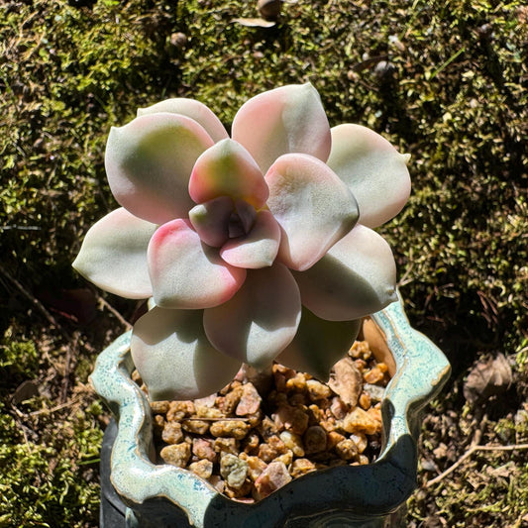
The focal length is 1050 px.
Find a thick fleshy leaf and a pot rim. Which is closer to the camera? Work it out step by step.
Thick fleshy leaf: at (308, 208), depth ≈ 21.8 cm
Pot rim: at (304, 488), depth ≈ 24.0 cm
Compare the depths: 21.8 < 24.0
Closer: thick fleshy leaf
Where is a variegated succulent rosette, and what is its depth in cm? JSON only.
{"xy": [246, 236], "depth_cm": 22.2}
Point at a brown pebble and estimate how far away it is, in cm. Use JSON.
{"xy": [346, 380], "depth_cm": 28.9}
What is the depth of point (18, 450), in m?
0.368
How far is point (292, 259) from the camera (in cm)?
21.9
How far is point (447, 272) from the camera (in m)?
0.383
